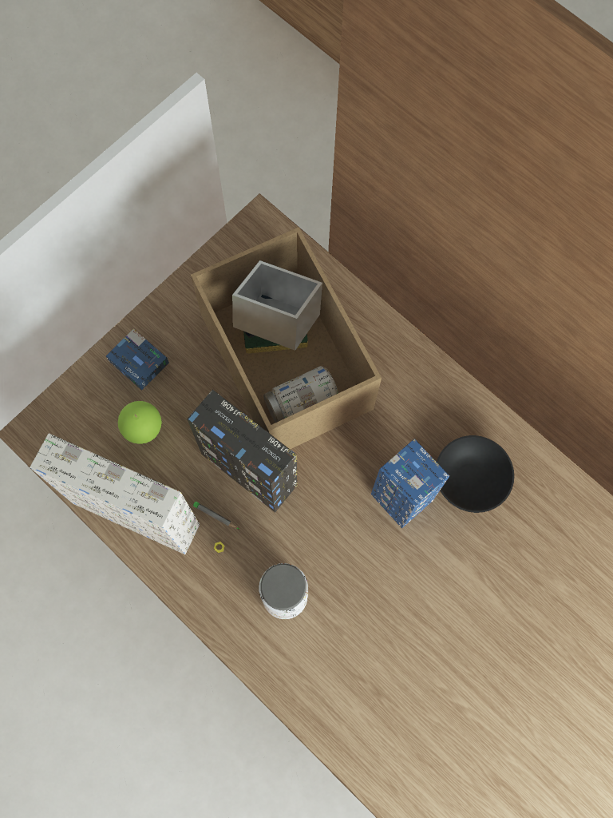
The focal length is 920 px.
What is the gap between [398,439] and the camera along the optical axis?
1.612 metres

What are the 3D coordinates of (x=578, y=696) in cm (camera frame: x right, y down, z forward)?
(44.1, 46.5, 148.5)

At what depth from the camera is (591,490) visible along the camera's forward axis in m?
1.586

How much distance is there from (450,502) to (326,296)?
40.4cm

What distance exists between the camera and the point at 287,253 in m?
1.599

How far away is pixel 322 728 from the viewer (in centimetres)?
146.8

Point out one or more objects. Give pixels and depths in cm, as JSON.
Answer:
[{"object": "box", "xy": [244, 450], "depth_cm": 138.0}]

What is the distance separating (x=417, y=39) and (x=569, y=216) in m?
0.371

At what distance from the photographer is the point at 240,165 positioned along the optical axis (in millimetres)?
2799

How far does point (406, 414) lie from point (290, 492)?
0.824 feet

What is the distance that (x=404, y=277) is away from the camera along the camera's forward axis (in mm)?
2137

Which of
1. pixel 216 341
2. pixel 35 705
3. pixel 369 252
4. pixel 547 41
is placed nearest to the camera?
pixel 547 41

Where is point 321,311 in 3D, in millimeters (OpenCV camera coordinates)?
(26, -175, 1640)

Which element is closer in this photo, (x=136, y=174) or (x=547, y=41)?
(x=547, y=41)

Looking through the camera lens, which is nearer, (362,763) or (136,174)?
(362,763)

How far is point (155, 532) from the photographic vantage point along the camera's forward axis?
1411 millimetres

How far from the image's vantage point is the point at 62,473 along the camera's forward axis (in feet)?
4.326

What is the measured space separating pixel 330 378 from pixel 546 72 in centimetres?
58.8
